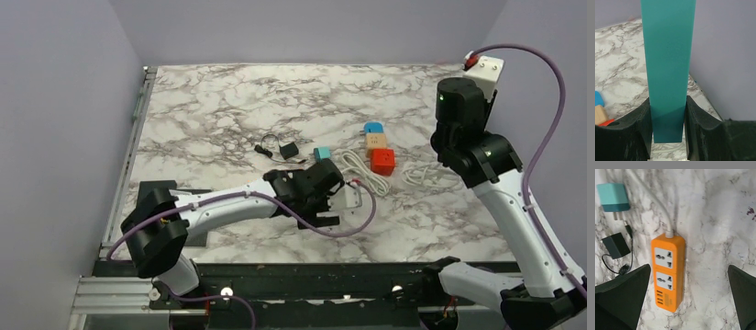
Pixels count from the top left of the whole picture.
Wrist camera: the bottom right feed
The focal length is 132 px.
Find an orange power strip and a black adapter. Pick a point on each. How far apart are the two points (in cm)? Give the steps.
Orange power strip: pixel (667, 272), depth ≈ 23.1 cm
Black adapter: pixel (616, 245), depth ≈ 26.3 cm
Difference in the image plane ≈ 12.2 cm
Depth difference = 26.3 − 23.1 = 3.2 cm
Total distance = √(difference in the image plane² + depth difference²) = √(12.2² + 3.2²) = 12.6 cm
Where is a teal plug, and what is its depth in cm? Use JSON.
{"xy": [613, 197], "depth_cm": 21.4}
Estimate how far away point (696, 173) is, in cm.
18.0
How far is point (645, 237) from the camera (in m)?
0.258
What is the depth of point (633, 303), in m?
0.107
